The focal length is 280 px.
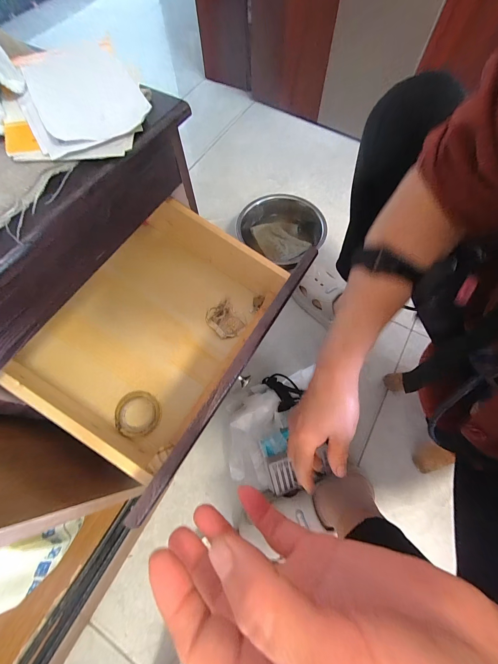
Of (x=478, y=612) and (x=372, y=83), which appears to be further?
(x=372, y=83)

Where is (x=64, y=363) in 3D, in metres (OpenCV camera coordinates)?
(-0.271, 0.047, 0.407)

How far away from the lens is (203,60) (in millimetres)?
1098

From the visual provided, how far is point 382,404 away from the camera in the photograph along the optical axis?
59.7 centimetres

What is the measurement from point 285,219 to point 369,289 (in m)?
0.537

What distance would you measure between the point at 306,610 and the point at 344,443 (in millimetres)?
205

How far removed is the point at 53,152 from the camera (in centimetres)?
25.4

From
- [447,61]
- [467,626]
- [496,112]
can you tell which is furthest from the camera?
[447,61]

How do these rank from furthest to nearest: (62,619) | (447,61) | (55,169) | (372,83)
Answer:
(372,83) → (447,61) → (62,619) → (55,169)

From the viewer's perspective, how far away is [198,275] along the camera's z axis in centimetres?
48.3

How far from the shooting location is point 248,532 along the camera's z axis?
1.460 feet

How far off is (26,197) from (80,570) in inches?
19.88

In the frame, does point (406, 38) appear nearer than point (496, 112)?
No

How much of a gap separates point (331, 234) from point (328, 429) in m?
0.614

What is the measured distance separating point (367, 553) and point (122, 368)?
387 millimetres

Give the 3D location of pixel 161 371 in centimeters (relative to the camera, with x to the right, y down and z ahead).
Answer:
(-13.5, 6.2, 42.9)

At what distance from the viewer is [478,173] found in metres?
0.193

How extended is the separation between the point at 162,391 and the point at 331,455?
0.257 metres

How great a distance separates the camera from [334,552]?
0.131 metres

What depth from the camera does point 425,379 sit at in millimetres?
357

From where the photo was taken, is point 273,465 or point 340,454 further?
point 273,465

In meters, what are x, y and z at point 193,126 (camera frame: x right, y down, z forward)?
(-0.164, -0.610, 0.824)

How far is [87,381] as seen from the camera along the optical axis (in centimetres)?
40.8
